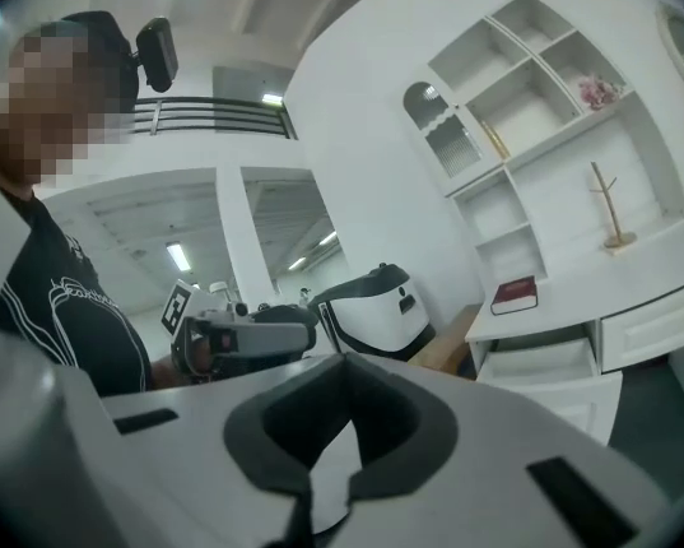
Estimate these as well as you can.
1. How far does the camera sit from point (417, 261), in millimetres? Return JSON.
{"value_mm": 1261}
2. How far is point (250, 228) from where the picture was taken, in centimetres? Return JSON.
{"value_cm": 140.2}
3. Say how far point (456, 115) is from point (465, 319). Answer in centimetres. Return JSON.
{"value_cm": 96.5}
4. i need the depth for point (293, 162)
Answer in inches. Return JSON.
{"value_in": 71.6}
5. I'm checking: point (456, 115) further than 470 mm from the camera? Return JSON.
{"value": true}
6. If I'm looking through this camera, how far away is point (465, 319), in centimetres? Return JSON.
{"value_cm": 86.0}
